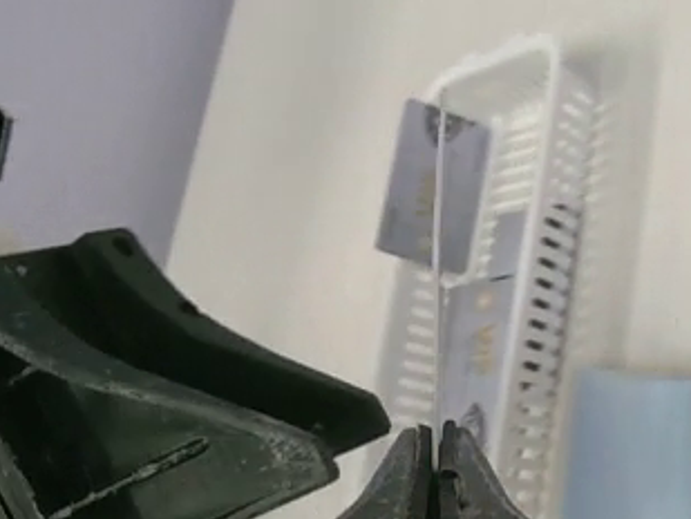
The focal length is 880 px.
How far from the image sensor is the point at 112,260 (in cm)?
29.3

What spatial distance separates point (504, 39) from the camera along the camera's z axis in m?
0.513

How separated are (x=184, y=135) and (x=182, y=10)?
0.425ft

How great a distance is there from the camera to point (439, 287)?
1.539ft

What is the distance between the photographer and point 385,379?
0.498m

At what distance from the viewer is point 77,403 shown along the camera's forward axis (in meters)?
0.240

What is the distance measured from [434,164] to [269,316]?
0.232 metres

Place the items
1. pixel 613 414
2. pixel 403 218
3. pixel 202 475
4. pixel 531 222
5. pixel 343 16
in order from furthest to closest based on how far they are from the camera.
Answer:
pixel 343 16, pixel 403 218, pixel 531 222, pixel 613 414, pixel 202 475

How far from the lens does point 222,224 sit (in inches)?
30.92

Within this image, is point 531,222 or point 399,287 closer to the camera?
point 531,222

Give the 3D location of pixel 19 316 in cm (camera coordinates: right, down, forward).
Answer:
(-8.5, 1.5, 24.1)

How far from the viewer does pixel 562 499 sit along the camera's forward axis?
0.370 m

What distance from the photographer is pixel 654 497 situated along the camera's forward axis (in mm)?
328

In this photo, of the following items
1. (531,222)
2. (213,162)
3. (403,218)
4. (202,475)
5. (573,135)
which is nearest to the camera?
(202,475)

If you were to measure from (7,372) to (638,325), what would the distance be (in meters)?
0.249

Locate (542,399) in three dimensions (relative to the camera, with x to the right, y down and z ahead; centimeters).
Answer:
(9.3, 6.6, 40.2)

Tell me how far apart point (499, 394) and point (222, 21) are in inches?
27.21

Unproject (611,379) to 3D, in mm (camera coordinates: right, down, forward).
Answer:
(116, 52, 367)

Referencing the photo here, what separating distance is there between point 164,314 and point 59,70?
67.9 centimetres

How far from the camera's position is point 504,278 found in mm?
439

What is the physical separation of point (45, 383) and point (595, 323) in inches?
9.51

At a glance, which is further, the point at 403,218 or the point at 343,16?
the point at 343,16

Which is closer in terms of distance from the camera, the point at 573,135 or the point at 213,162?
the point at 573,135
